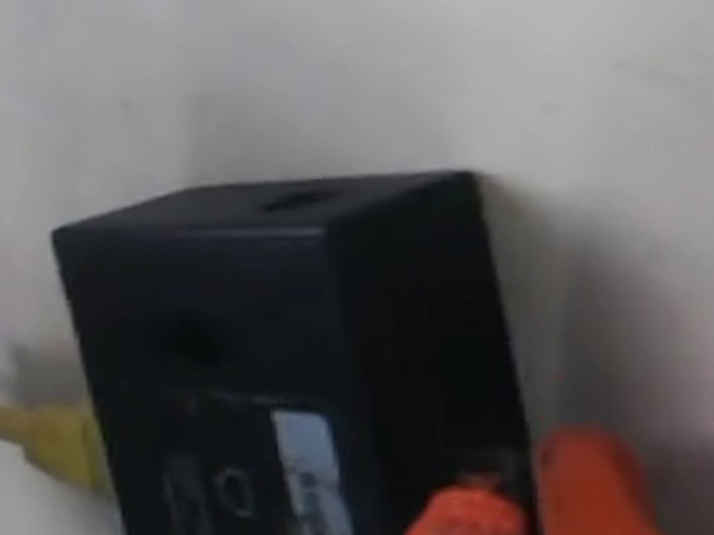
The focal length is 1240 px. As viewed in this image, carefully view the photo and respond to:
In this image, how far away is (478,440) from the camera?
0.138 meters

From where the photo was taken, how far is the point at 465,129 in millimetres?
152

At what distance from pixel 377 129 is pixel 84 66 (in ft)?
0.219

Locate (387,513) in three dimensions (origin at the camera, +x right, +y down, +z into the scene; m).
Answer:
(0.003, 0.024, 0.123)

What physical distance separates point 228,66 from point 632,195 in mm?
70

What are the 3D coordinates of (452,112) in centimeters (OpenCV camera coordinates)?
(1.2, -1.9, 15.2)

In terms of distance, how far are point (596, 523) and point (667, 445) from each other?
4.6 cm

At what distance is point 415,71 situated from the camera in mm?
155

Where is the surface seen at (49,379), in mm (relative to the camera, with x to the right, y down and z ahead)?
(-56, 21, 244)

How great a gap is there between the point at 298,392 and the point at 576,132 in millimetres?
43

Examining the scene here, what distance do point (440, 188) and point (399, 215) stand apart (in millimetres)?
12

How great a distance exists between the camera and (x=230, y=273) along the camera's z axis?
0.128m

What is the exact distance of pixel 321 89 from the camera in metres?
0.169

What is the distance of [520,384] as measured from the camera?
0.509ft

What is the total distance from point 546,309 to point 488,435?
1.8 centimetres

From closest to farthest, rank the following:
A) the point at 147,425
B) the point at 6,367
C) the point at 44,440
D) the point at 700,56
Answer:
1. the point at 700,56
2. the point at 147,425
3. the point at 44,440
4. the point at 6,367

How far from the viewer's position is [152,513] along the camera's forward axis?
15.0cm

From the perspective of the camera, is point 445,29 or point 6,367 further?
point 6,367

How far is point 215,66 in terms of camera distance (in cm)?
18.4

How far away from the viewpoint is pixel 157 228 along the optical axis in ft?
0.447

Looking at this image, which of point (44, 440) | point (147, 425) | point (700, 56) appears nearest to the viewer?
point (700, 56)

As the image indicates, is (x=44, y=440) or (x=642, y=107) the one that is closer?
(x=642, y=107)
